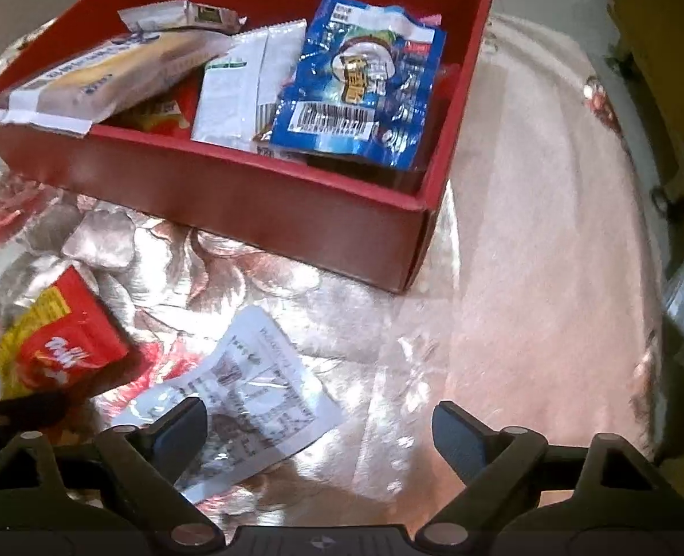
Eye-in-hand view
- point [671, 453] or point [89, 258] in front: point [89, 258]
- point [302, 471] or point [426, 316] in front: point [302, 471]
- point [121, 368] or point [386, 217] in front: point [386, 217]
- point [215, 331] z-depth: 0.19 m
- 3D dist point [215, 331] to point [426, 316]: 0.10 m
